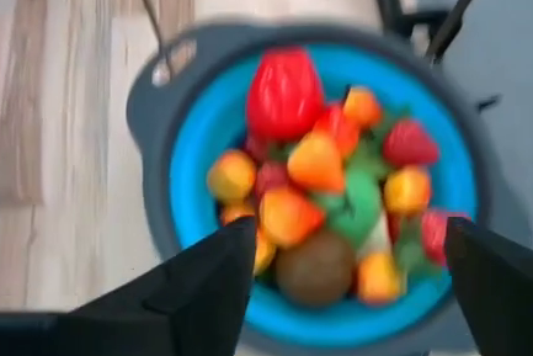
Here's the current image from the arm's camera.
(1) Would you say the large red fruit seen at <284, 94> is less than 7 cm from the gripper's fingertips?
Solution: No.
